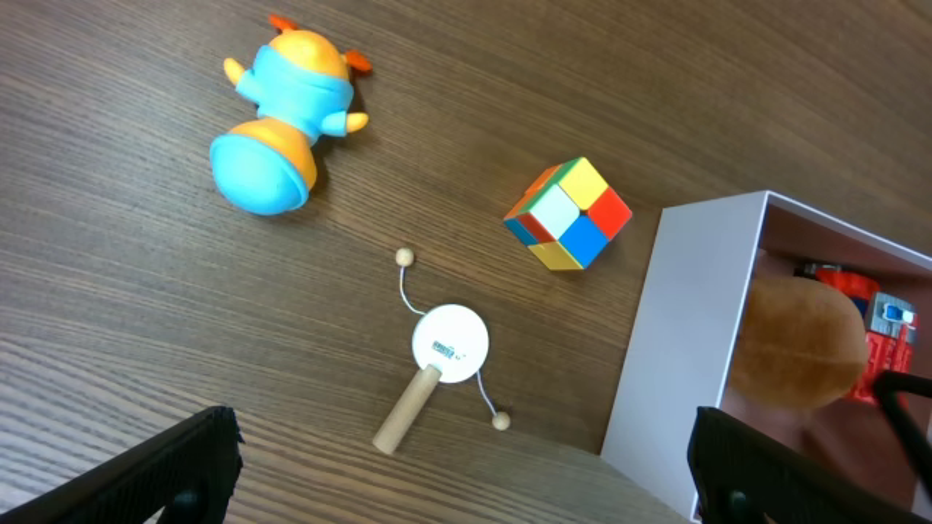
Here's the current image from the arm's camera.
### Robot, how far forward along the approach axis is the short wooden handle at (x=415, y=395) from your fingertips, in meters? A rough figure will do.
0.16 m

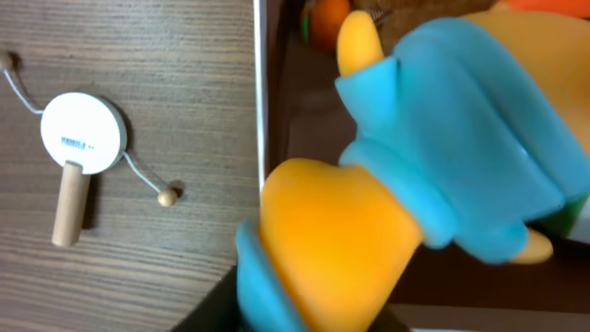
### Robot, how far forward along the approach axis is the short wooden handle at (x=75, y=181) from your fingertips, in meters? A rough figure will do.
0.09 m

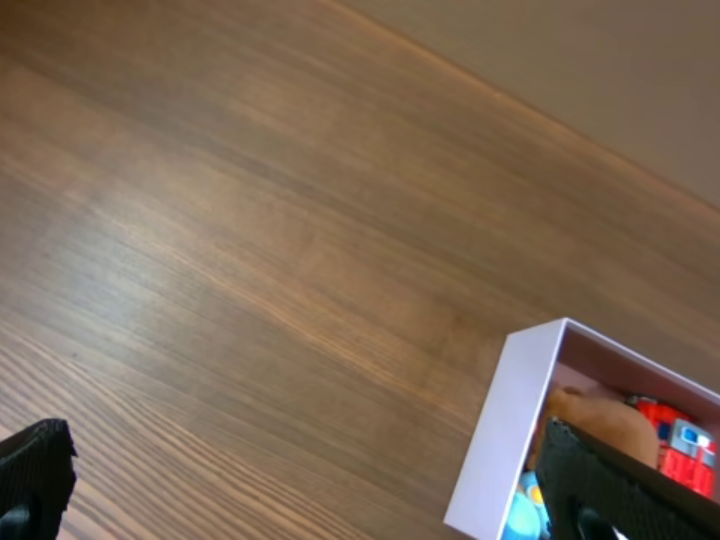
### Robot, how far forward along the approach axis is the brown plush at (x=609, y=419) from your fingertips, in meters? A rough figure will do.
0.24 m

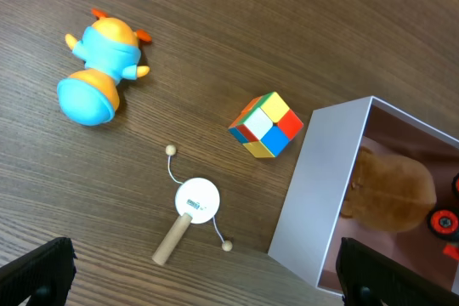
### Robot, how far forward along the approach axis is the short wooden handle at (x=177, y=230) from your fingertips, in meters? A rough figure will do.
0.16 m

